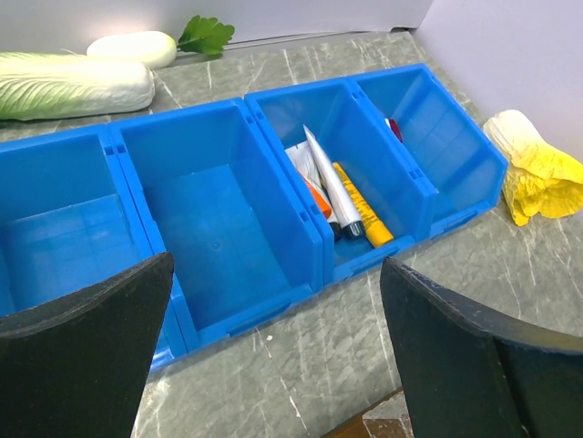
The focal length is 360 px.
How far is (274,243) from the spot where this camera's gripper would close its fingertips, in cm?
29.2

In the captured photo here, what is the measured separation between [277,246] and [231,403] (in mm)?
179

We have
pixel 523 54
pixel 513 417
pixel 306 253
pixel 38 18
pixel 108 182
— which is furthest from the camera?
pixel 523 54

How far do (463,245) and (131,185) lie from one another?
1.522 feet

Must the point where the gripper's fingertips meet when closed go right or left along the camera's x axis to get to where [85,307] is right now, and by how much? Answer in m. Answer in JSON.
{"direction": "left", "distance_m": 0.046}

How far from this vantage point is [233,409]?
14.42 inches

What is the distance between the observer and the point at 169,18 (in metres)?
0.55

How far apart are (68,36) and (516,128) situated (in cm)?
71.0

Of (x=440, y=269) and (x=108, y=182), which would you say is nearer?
(x=108, y=182)

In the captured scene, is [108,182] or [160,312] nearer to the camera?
[160,312]

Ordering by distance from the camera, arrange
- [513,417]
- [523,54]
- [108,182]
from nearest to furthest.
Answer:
[513,417] → [108,182] → [523,54]

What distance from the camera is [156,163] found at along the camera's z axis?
43.1cm

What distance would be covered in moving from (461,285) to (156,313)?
476 millimetres

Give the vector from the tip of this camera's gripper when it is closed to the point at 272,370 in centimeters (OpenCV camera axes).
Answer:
(-1.3, 14.6, 24.4)

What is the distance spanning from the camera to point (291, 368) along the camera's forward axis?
39.8 centimetres

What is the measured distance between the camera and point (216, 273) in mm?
427

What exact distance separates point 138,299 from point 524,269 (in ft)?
1.95

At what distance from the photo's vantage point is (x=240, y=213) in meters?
0.47

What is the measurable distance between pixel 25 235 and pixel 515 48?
835 millimetres

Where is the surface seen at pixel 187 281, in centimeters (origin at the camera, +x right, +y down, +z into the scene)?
(-12.0, 7.0, 41.5)

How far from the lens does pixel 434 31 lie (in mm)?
787

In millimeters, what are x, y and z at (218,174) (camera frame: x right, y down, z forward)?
(-99, -64, 492)

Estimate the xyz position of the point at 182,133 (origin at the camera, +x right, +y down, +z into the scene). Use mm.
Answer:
(-125, -101, 411)

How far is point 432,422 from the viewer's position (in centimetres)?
9.5

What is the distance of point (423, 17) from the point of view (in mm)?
799

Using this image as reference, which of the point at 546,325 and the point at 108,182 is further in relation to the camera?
the point at 546,325

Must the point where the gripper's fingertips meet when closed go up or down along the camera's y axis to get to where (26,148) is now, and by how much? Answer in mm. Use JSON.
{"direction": "up", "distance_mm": 86}
